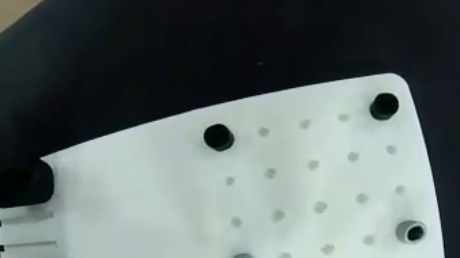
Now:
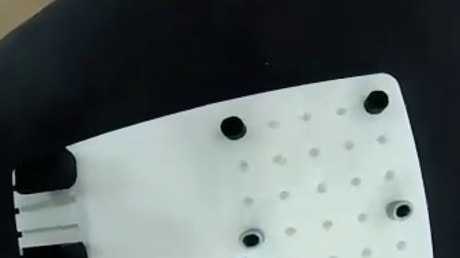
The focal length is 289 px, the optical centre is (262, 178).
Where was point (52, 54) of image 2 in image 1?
[36, 58]
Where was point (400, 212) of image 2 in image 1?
[412, 235]
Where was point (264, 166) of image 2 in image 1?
[255, 181]
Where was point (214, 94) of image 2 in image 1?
[204, 98]
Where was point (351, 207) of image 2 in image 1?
[356, 227]
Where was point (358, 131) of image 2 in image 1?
[364, 139]
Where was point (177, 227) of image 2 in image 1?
[158, 249]
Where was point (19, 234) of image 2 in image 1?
[1, 247]
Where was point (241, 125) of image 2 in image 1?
[228, 134]
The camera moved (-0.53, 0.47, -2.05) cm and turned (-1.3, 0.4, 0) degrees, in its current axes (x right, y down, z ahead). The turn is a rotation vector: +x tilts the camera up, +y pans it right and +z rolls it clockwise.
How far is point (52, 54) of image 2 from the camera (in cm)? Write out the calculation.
Match in image 1: (36, 58)
Lens distortion: too large to triangulate
Depth ≈ 19.3 cm
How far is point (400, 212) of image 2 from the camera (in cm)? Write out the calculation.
Match in image 1: (412, 235)
Lens distortion: too large to triangulate
Depth ≈ 13.7 cm
